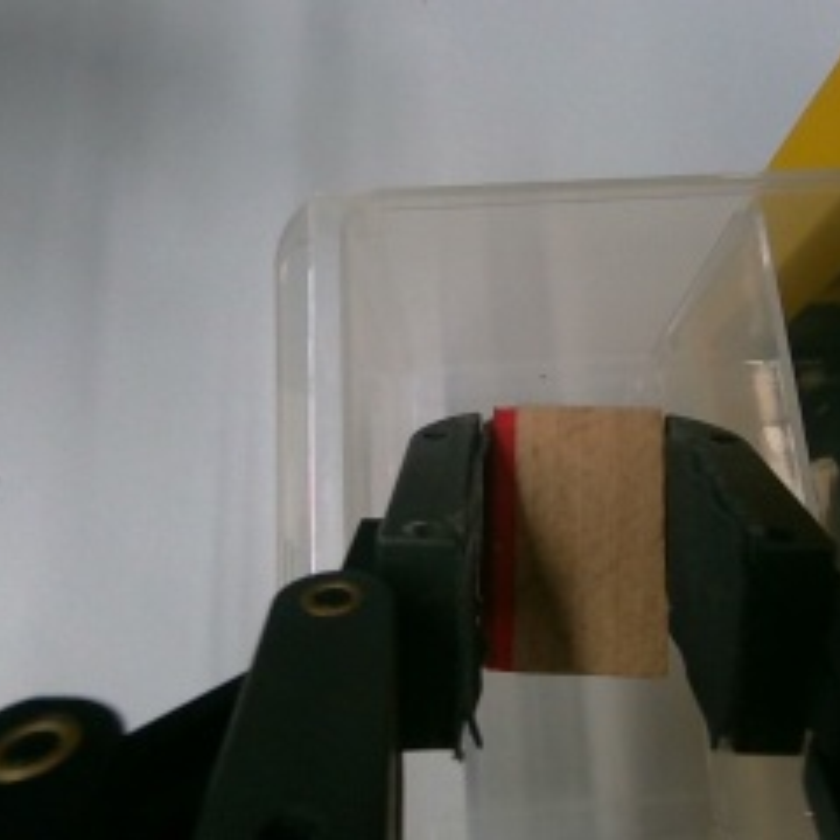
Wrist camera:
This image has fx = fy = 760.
Q1. how long is the thing, the small wooden block seen at x=575, y=551
[inches] Roughly is fine.
A1. 1

Q2. The small wooden block seen at x=575, y=551 less wide than 2 inches?
A2. Yes

Q3. how far away is the small wooden block seen at x=575, y=551 from the camera in this shot
[inches] Roughly is fine.
A3. 3

